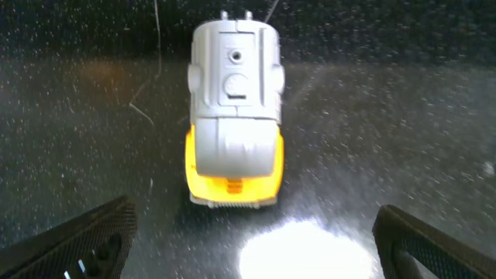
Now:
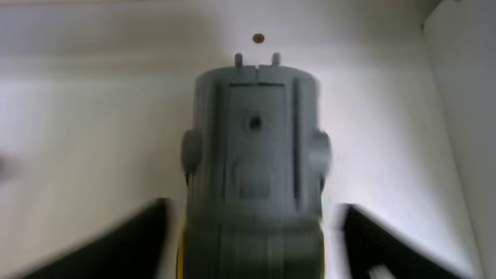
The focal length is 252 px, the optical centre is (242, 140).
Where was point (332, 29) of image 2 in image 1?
out of view
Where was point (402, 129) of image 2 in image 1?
out of view
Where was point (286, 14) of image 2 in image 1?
out of view
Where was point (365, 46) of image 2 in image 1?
out of view
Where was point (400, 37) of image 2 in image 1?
out of view
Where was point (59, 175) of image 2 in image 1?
out of view
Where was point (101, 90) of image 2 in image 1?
out of view
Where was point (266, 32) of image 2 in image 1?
out of view
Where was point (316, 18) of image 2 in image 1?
out of view
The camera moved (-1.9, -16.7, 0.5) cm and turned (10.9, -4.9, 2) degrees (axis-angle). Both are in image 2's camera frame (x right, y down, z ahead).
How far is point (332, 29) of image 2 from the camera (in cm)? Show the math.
In image 1: out of view, so can't triangulate
Depth ≈ 17.0 cm
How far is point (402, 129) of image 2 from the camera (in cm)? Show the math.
In image 1: out of view, so can't triangulate
Depth ≈ 15.0 cm
